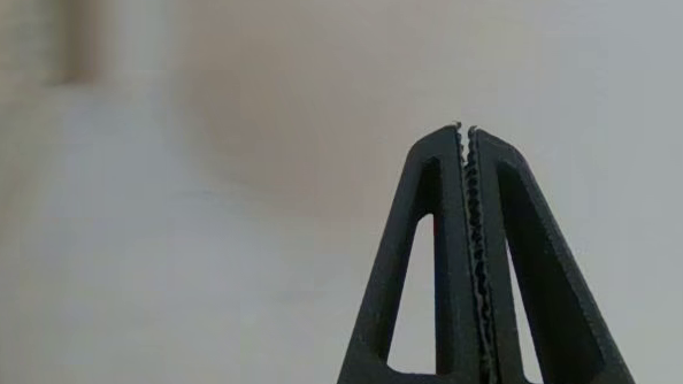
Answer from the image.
How far is the point at (170, 97) from where the picture was taken?
Answer: Its depth is about 0.309 m.
The point at (214, 268) nearer to the lens than the point at (469, 6)?
Answer: no
Compute the depth of the point at (177, 291) in camera coordinates.
Answer: Roughly 0.382 m.
Tell me if the point at (97, 178) is farther away than the point at (282, 90).
Answer: yes
Give me the depth of the point at (286, 46).
Answer: Close to 0.266 m.
I need the actual distance from the point at (286, 46) to the point at (282, 90), not the on-screen one.
Answer: Best guess: 0.019 m.
What distance separates the point at (97, 178) from the point at (214, 268)?
Answer: I get 0.071 m.
